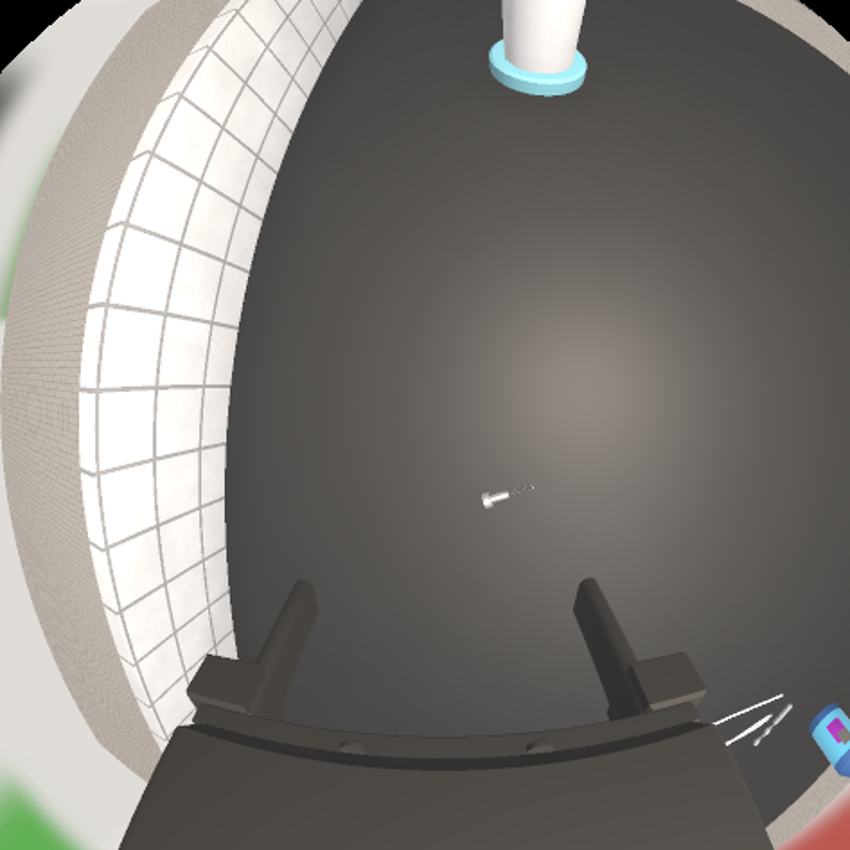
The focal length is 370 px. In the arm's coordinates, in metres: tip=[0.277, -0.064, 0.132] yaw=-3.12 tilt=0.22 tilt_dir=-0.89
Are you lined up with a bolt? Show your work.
Bolt: pixel (504, 495)
Where the gripper would land: (476, 481)
Error right in the picture ≈ 0.022 m
Error up in the picture ≈ -0.007 m
Picture right, in the arm's axes = (cos(yaw), sin(yaw)) = (cos(-3.12), sin(-3.12)) = (-1.000, -0.022)
Picture up, in the arm's axes = (-sin(yaw), cos(yaw)) = (0.022, -1.000)
Move = error right * picture right + error up * picture up = 0.022 * (-1.000, -0.022) + (-0.007) * (0.022, -1.000) = (-0.022, 0.007) m
Goal = tip + move = (0.277, -0.064) + (-0.022, 0.007) = (0.255, -0.057) m
Distance to move = sqrt((-0.022)^2 + 0.007^2) = 0.023 m
Lined up (within 0.02 m)? 0.023 >= 0.02, so no
